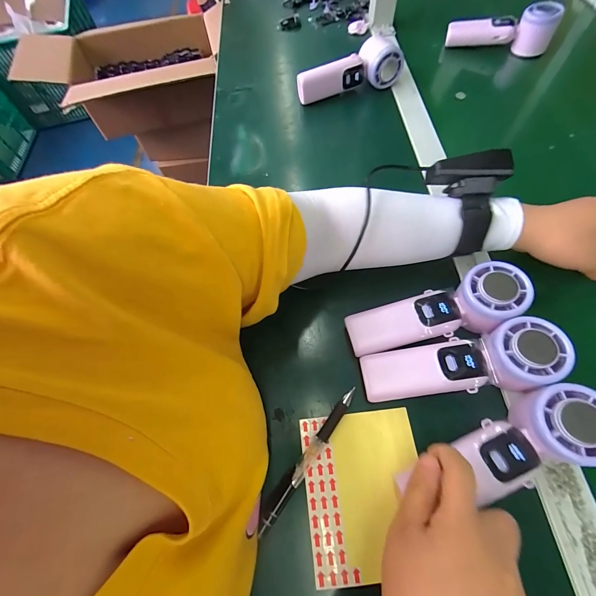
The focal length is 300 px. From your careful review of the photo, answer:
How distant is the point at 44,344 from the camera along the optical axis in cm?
13.8

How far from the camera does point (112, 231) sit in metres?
0.152

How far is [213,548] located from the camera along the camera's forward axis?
0.611 feet

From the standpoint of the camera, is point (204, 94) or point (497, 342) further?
point (204, 94)

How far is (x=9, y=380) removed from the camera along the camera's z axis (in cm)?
12.9

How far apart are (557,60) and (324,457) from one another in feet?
3.230

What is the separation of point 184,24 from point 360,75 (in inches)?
40.65

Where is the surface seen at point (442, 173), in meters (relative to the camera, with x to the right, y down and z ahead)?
(0.132, -0.114, 0.273)

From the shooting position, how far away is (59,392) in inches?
5.54

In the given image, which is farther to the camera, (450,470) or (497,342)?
(497,342)

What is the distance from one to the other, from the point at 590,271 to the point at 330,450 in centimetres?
29.5

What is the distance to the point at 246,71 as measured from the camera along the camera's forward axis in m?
0.562

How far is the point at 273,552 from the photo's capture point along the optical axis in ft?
1.003

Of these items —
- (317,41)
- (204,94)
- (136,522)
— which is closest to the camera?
(136,522)

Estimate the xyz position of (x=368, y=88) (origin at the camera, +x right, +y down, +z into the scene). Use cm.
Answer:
(11.7, -34.7, 49.6)

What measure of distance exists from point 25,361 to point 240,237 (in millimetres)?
131

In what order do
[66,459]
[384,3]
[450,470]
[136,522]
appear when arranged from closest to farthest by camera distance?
[66,459] < [136,522] < [450,470] < [384,3]

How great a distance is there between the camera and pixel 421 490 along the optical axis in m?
0.205

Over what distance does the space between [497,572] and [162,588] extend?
18.0cm

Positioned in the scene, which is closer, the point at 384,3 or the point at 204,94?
the point at 384,3

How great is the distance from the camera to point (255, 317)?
10.61 inches

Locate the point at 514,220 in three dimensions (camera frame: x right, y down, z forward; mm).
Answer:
(196, -70, 271)

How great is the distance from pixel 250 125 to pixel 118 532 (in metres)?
0.530
